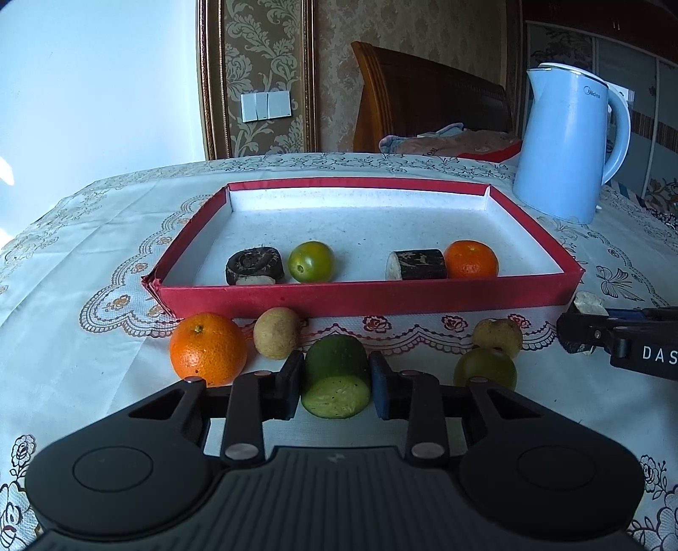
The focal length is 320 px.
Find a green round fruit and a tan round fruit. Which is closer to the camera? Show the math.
Green round fruit: pixel (312, 261), depth ≈ 21.6 cm
Tan round fruit: pixel (276, 328), depth ≈ 16.6 cm
Compare the depths: 16.6 < 21.6
Closer: tan round fruit
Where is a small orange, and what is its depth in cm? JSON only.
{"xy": [208, 347], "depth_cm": 14.7}
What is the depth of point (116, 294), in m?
0.226
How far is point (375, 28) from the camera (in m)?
1.035
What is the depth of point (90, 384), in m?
0.148
